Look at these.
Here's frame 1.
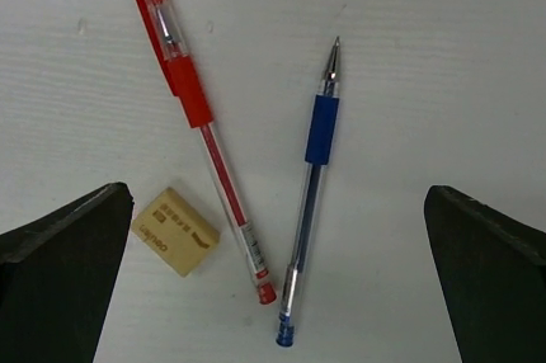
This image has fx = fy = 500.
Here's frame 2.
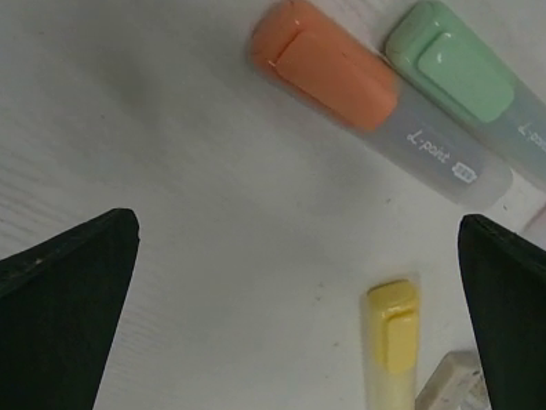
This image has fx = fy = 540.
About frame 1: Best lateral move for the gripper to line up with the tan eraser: left.
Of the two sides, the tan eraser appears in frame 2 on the right.
